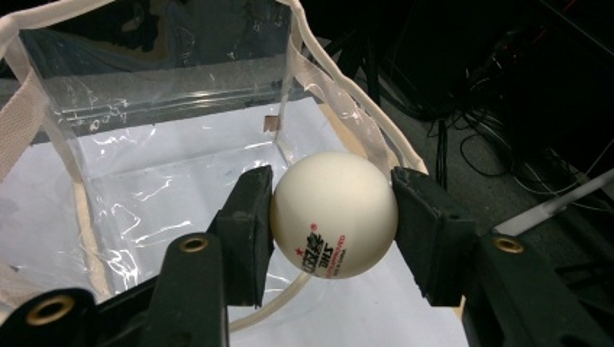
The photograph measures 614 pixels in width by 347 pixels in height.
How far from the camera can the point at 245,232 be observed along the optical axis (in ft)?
0.222

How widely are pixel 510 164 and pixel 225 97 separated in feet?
5.284

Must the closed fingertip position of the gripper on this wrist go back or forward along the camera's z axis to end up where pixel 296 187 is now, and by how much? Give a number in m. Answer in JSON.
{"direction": "back", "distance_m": 0.035}

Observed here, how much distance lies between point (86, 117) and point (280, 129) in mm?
217

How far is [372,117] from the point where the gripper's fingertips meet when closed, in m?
0.121

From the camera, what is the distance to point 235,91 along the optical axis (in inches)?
15.81

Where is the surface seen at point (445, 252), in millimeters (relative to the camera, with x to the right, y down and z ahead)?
(31, 17, 69)

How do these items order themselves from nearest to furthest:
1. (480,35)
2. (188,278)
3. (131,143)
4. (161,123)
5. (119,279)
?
(188,278)
(119,279)
(131,143)
(161,123)
(480,35)

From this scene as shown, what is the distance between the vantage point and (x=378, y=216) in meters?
0.073

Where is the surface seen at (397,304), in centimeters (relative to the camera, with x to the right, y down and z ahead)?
(10.3, 14.9, 35.5)

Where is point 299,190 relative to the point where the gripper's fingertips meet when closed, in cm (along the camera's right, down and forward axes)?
(-1.1, -0.2, -3.7)

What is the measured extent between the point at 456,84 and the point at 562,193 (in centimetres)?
72.5

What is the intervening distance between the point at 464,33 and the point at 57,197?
1.465 meters

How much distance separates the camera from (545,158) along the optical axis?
164.9 cm

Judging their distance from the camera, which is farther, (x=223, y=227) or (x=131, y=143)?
(x=131, y=143)

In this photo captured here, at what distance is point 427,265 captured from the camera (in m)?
0.072

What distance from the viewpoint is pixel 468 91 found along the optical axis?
5.303 feet

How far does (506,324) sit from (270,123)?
374 mm

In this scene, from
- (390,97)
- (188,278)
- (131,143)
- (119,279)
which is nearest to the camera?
(188,278)

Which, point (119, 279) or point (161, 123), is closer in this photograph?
point (119, 279)

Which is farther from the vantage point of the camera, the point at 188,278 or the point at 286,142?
the point at 286,142

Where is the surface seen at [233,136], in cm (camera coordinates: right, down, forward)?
(-9.9, -5.0, 43.2)

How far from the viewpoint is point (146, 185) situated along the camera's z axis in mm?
361

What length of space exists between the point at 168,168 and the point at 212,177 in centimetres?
5.2

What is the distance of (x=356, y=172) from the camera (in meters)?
0.077

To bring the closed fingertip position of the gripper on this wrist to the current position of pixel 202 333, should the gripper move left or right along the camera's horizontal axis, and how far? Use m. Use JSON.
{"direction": "left", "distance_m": 0.024}

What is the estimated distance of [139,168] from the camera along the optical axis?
371 mm
